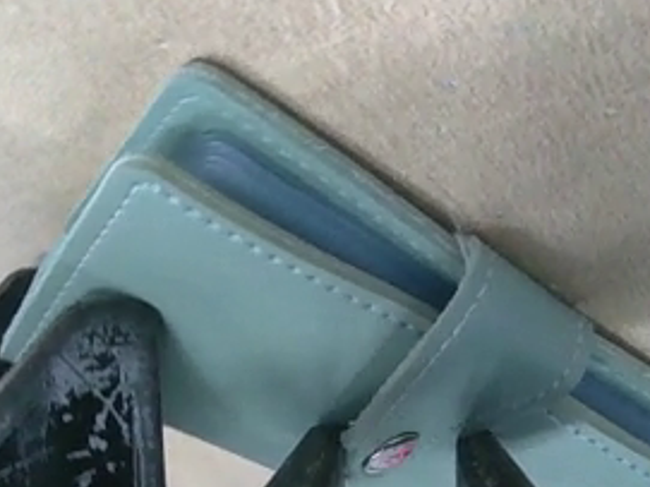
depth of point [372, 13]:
10 centimeters
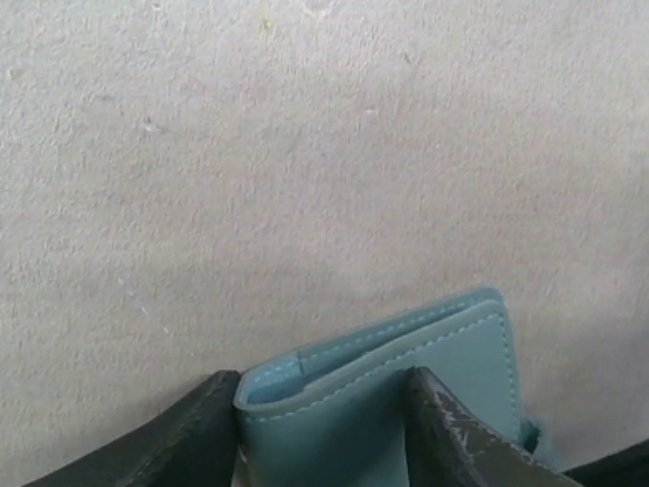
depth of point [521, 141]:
16 centimeters
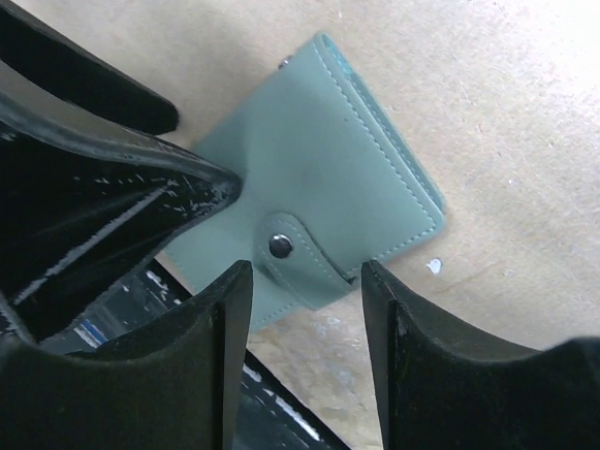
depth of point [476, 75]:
13 centimeters
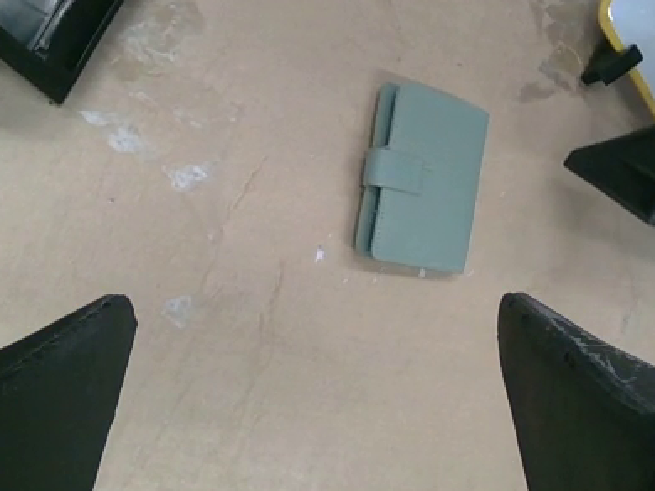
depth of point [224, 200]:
36 centimeters
